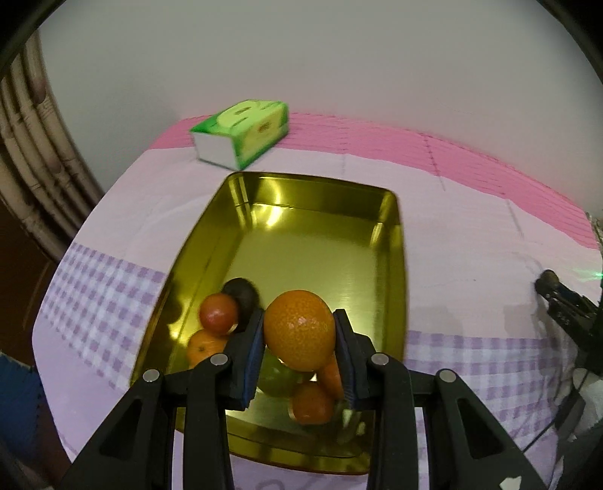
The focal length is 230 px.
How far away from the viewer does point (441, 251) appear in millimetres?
228

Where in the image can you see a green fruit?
[277,381]

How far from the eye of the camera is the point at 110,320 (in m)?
0.185

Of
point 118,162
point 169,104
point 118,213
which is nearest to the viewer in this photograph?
point 118,213

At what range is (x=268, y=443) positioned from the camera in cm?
13.2

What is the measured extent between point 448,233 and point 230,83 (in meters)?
0.496

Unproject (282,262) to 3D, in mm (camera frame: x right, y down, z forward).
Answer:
(-17, 6, 223)

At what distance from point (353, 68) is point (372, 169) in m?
0.219

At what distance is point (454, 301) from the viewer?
194 mm

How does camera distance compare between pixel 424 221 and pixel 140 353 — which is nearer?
pixel 140 353

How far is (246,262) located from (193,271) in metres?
0.053

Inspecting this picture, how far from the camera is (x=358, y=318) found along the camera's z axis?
7.50 inches

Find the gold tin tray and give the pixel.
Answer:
(392, 241)

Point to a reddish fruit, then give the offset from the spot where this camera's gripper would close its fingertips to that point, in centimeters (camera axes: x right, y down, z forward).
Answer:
(219, 312), offset (-5.5, 0.3, 1.8)

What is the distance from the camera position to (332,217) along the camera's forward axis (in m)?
0.253

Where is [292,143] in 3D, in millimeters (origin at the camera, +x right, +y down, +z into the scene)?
(-13, -187, 352)

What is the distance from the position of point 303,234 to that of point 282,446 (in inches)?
7.82

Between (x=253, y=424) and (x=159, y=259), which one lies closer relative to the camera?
(x=253, y=424)

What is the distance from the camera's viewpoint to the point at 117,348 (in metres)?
0.169

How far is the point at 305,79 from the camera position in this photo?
1.162 feet

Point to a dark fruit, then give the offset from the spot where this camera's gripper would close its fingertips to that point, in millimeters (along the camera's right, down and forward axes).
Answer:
(245, 294), offset (-41, -6, 40)
